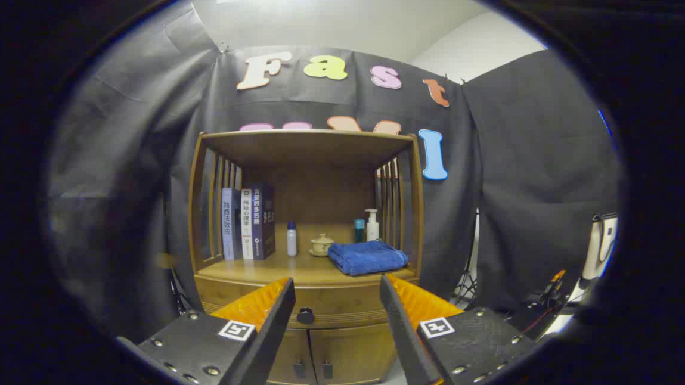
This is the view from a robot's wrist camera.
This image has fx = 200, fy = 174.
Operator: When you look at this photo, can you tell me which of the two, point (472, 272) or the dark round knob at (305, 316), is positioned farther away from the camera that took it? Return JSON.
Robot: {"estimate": "point (472, 272)"}
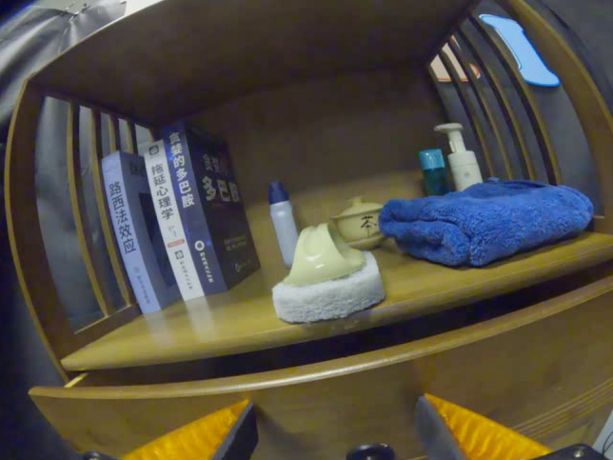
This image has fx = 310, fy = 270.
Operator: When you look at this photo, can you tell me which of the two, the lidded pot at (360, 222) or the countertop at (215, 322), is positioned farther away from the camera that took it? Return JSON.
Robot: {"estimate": "lidded pot"}
